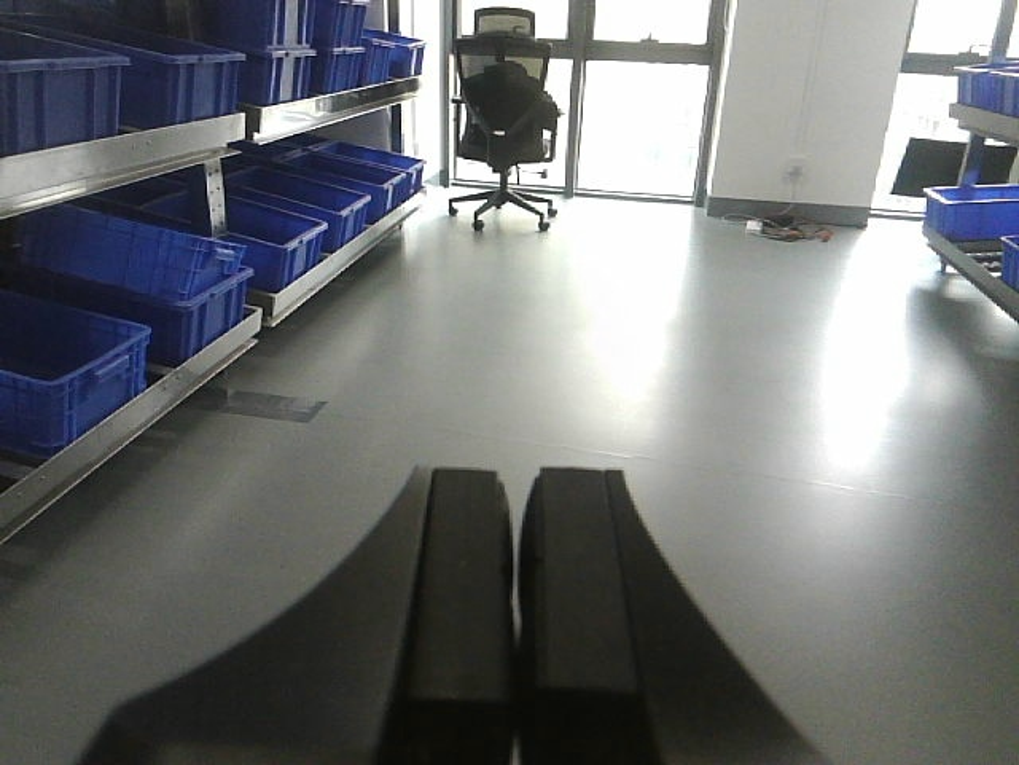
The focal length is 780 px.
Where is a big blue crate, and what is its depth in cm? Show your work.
Location: (58, 86)
Opposite edges: (64, 43), (64, 144)
Apparent span = 144 - 43 = 101 px
Real span ~ 18.9 cm
Distance from the camera = focal length * real span / apparent span = 780 * 18.9 / 101 = 146.0 cm
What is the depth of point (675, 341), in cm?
277.4
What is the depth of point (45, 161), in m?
1.36
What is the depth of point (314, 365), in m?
2.46
